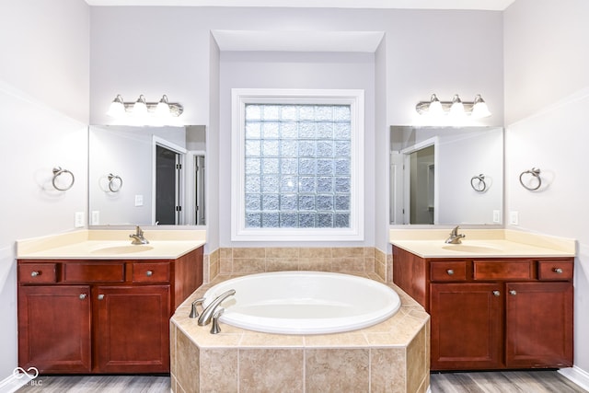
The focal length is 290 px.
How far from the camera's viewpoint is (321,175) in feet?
9.26

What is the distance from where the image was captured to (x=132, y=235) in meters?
2.40

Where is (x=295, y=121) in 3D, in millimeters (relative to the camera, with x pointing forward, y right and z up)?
(2801, 13, 723)

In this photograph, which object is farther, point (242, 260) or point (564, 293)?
point (242, 260)

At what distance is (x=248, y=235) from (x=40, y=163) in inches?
62.7

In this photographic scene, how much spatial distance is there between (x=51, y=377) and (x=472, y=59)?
3.96m

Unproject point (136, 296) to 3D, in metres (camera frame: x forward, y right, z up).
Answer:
(1.87, -1.01, -0.64)

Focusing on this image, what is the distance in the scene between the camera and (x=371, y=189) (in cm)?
273

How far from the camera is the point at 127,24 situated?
2.43 m

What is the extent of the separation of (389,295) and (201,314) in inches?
49.6

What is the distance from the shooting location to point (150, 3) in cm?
239

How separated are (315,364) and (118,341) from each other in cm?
131

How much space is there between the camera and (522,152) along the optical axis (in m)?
2.35

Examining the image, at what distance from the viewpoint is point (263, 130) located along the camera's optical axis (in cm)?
280

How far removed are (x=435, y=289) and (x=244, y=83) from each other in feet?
7.50

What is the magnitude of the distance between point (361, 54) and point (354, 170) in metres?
1.07

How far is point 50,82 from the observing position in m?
2.08

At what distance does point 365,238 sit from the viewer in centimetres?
271

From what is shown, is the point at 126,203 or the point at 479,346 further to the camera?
the point at 126,203

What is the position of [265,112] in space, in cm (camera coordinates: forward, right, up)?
(279, -28, 80)

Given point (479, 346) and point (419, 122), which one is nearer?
point (479, 346)
